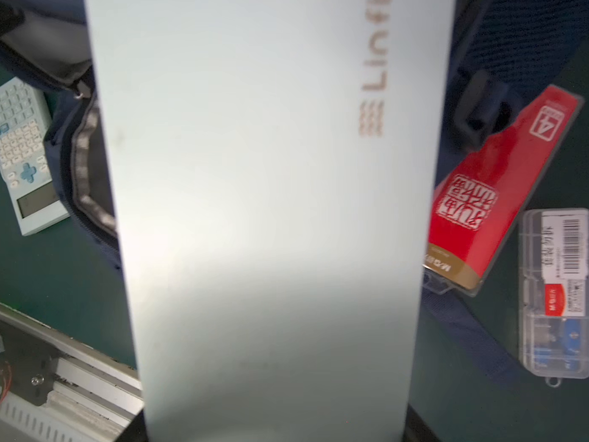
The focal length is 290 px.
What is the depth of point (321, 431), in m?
0.065
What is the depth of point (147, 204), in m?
0.055
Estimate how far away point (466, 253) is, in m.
0.248
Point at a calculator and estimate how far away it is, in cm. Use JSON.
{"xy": [15, 110], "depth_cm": 34.2}
